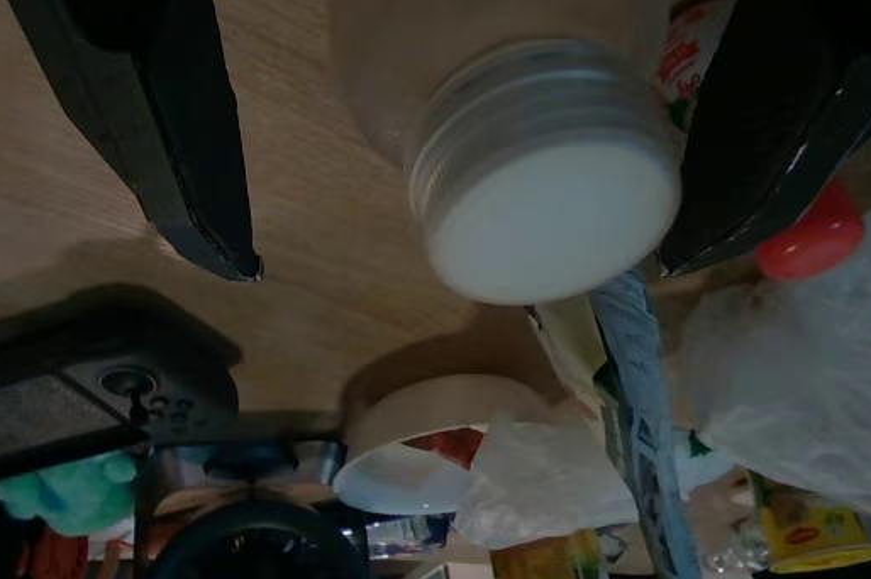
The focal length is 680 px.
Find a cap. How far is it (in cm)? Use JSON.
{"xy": [546, 180], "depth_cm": 7.7}
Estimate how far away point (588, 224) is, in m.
0.084
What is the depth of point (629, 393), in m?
0.208
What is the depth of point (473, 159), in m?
0.077
